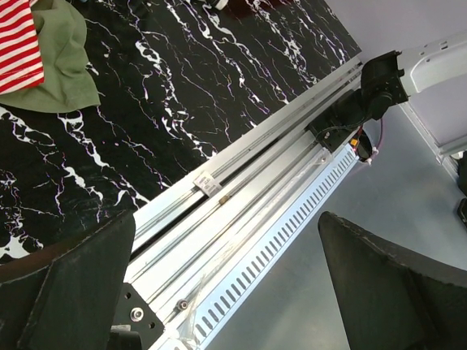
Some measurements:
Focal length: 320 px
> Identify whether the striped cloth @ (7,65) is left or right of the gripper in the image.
Left
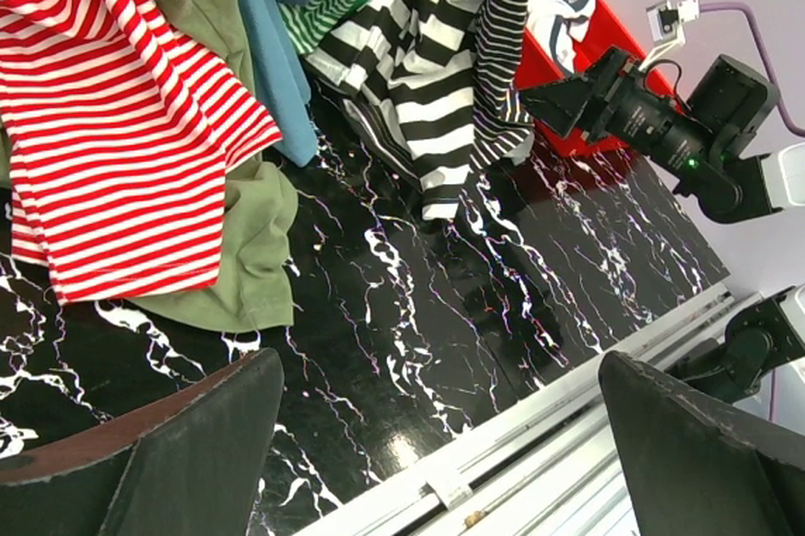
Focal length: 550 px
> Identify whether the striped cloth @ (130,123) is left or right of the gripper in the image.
Left
